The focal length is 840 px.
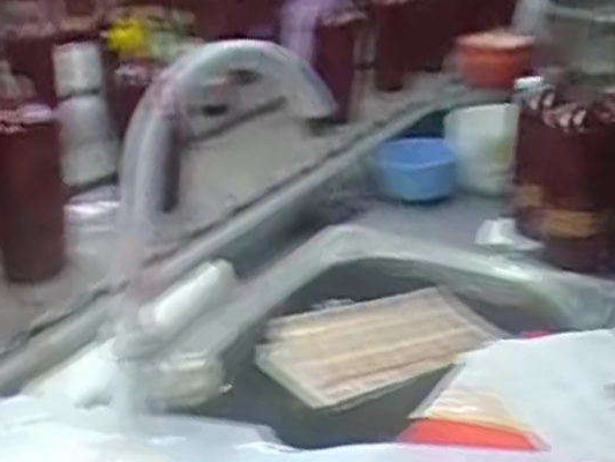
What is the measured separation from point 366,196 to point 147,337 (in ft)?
1.613

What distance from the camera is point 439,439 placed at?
24.93 inches

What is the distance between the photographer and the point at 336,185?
3.405 ft

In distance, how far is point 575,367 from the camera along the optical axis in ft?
2.319

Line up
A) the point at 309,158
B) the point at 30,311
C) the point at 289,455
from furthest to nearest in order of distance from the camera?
the point at 309,158 > the point at 30,311 > the point at 289,455

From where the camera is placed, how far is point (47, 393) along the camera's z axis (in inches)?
25.37

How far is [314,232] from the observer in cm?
102.3

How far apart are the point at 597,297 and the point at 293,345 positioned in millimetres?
318

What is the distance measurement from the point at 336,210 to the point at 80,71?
428 mm

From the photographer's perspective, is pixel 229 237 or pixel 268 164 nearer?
pixel 229 237

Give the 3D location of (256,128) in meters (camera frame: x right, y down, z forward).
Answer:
(-0.066, -0.134, 1.107)

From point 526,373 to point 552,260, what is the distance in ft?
0.964

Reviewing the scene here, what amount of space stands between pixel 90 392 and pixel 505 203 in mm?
613

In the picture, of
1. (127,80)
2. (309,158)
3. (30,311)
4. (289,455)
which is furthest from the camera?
(309,158)

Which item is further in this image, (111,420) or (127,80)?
(127,80)

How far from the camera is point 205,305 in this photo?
2.873 feet

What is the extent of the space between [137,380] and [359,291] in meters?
0.339

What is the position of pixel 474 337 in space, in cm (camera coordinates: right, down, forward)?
(17.0, 10.9, 85.3)

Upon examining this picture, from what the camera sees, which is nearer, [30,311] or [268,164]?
[30,311]

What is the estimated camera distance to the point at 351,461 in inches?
23.90

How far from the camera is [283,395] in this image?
0.741m

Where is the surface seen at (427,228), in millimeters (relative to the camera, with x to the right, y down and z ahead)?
(151, -4, 1057)

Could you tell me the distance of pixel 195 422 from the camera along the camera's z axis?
24.90 inches
